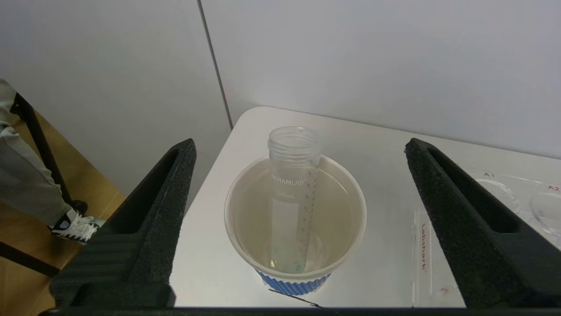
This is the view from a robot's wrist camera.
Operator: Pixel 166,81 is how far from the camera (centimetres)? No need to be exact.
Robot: 37 centimetres
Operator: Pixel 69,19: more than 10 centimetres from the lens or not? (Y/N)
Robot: Y
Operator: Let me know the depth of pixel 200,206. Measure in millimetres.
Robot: 274 millimetres
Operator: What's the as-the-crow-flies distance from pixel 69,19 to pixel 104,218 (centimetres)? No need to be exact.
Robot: 104 centimetres
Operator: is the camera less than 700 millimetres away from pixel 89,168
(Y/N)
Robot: N
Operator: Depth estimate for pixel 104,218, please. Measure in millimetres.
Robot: 1158 millimetres
